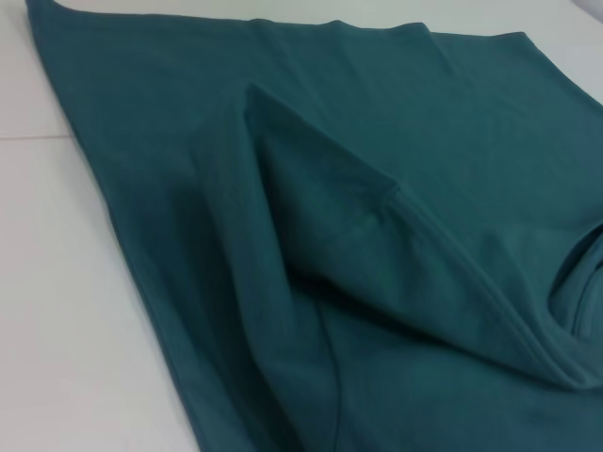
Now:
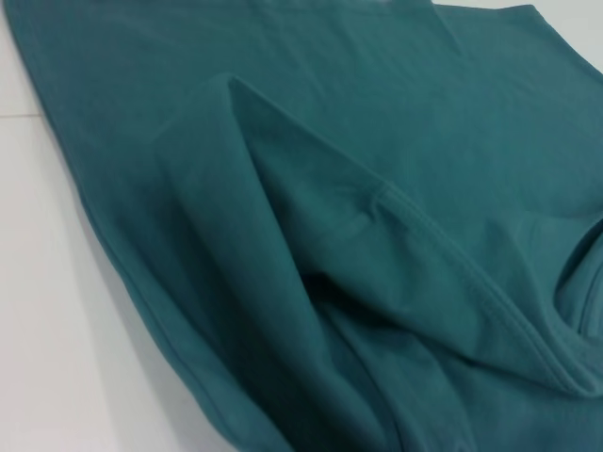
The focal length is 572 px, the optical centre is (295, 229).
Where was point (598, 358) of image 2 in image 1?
[591, 359]
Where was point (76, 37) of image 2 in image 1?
[100, 64]
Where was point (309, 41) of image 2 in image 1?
[314, 67]
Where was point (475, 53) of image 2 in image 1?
[470, 77]
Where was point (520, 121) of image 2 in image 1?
[514, 140]
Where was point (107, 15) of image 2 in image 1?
[127, 44]
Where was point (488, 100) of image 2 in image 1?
[483, 121]
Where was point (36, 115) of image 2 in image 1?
[67, 136]
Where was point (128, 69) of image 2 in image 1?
[148, 93]
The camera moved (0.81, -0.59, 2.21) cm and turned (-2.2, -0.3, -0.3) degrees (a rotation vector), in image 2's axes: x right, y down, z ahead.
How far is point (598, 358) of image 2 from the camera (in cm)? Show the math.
Same point in image 1: (591, 359)
Lens distortion: small
Corrected for the turn = (591, 359) rotated by (2.2, 0.3, 0.3) degrees = (592, 338)
Parallax in y = 338 − 358 = -20 px
Pixels from centre = 338 − 229 = 109 px
Depth = (focal length × move down − pixels from centre × move ahead) ÷ parallax = (572 × (-0.59) − 109 × 2.21) ÷ (-20) = (-337.48 − 240.89) ÷ (-20) = -578.37 ÷ (-20) = 28.9 cm
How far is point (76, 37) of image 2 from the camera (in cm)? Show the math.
Same point in image 1: (100, 64)
Lens distortion: small
Corrected for the turn = (100, 64) rotated by (2.2, 0.3, 0.3) degrees = (102, 39)
Parallax in x = 102 − 76 = 26 px
Pixels from centre = 102 − 295 = -193 px
Depth = (focal length × move right − pixels from centre × move ahead) ÷ parallax = (572 × 0.81 − (-193) × 2.21) ÷ 26 = (463.32 − (-426.53)) ÷ 26 = 889.85 ÷ 26 = 34.2 cm
